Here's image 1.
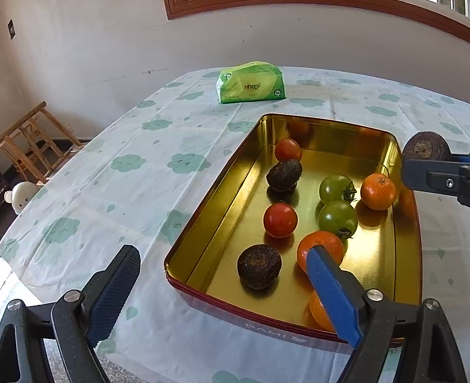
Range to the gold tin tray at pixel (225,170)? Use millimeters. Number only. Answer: 213
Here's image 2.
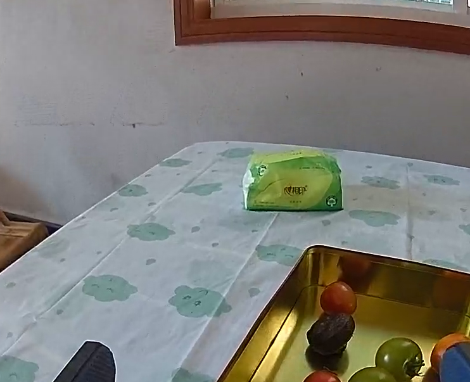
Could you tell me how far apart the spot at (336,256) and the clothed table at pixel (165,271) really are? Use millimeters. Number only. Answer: 188
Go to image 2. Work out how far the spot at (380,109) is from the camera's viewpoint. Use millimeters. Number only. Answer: 908
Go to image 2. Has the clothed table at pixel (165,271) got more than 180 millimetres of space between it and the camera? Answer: Yes
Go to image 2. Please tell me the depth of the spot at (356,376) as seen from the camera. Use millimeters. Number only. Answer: 236
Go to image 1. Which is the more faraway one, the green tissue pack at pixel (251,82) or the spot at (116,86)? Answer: spot at (116,86)
